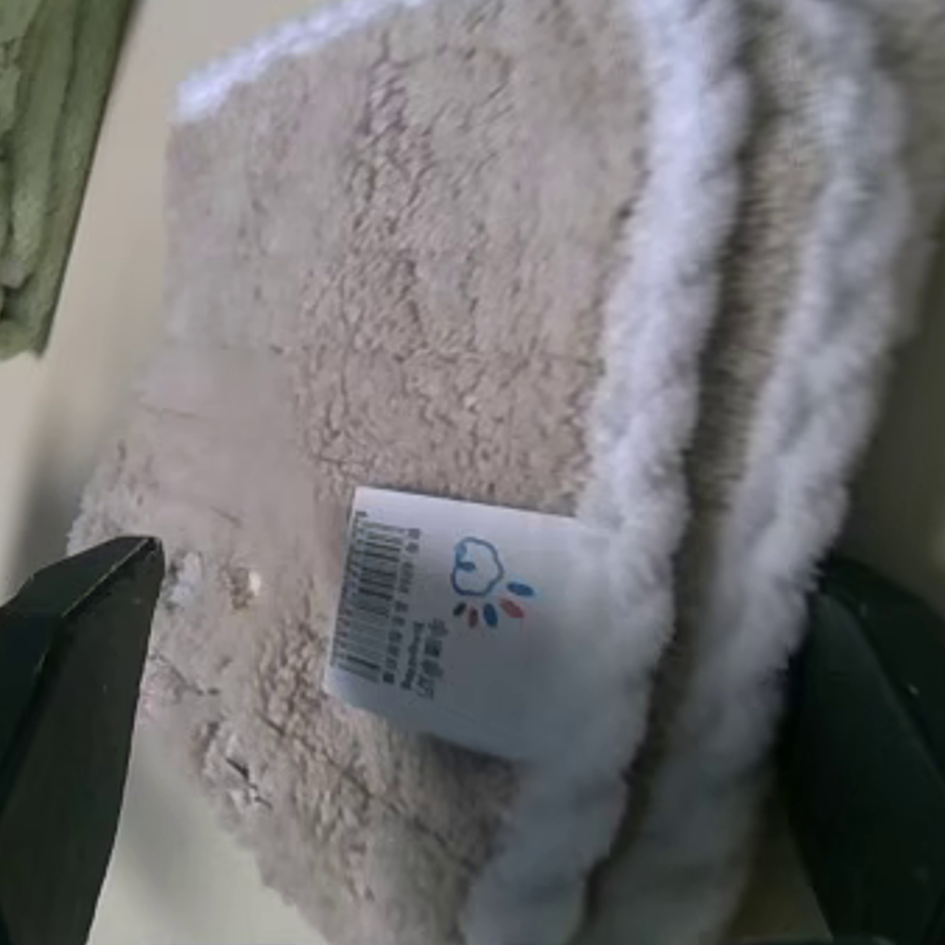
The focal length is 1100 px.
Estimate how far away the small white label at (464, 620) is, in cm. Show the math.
Physical size ≈ 2.6 cm
Edge pixels: (446, 739), (482, 504)
Size in the image = √((482 − 446)² + (739 − 504)²) = 238 px
Distance = focal length × physical size / size in the image = 1100 × 2.6 / 238 = 12.0 cm
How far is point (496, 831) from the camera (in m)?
0.114
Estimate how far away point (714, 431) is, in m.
0.106
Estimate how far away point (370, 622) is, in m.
0.133
